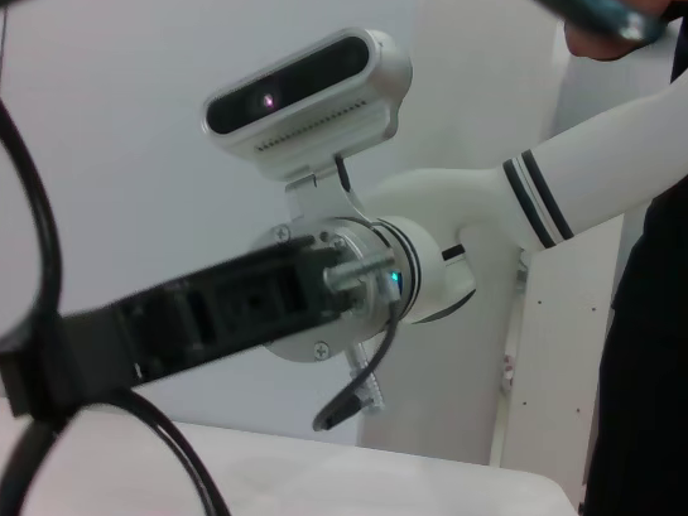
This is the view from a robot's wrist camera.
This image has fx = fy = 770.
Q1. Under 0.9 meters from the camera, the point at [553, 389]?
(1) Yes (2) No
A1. 2

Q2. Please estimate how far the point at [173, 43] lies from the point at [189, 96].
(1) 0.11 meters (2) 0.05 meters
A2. 2

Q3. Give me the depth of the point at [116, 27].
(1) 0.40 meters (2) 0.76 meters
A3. 2

